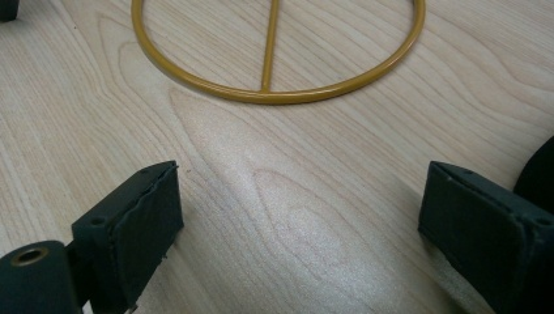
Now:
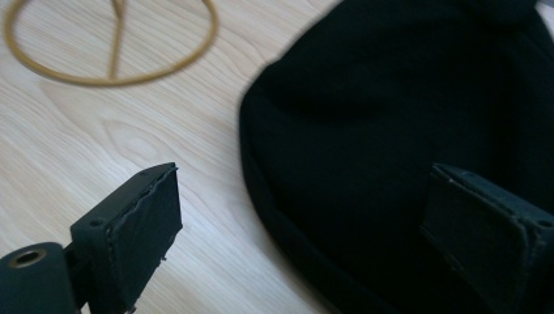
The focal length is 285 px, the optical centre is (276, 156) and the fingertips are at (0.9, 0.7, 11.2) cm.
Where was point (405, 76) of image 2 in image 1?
out of view
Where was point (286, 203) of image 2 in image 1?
out of view
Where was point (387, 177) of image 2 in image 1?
out of view
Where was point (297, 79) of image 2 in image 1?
out of view
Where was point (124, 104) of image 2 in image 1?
[284, 137]
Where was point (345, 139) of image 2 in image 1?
out of view
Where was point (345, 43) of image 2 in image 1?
out of view
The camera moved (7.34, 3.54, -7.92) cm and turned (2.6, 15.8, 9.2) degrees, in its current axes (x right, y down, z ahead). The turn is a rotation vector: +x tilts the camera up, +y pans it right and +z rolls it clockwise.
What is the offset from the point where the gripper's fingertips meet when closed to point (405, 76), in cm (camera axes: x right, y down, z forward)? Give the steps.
Match in image 1: out of view, so can't triangulate
Estimated depth ~ 13.1 cm
Right of the camera = (x - centre x) * depth / focal length = (405 - 276) * 13.1 / 285 = 5.9 cm
Down from the camera = (y - centre y) * depth / focal length = (76 - 156) * 13.1 / 285 = -3.7 cm
Offset = (right, down, depth) - fingertips = (5.9, -3.7, 13.1) - (0.9, 0.7, 11.2) = (5.0, -4.4, 1.9) cm
Between the fingers? no
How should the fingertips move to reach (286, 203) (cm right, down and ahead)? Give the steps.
Match in image 1: out of view, so can't triangulate
Estimated depth ~ 13.8 cm
Right of the camera = (x - centre x) * depth / focal length = (286 - 276) * 13.8 / 285 = 0.5 cm
Down from the camera = (y - centre y) * depth / focal length = (203 - 156) * 13.8 / 285 = 2.3 cm
Offset = (right, down, depth) - fingertips = (0.5, 2.3, 13.8) - (0.9, 0.7, 11.2) = (-0.4, 1.6, 2.6) cm
Between the fingers? no
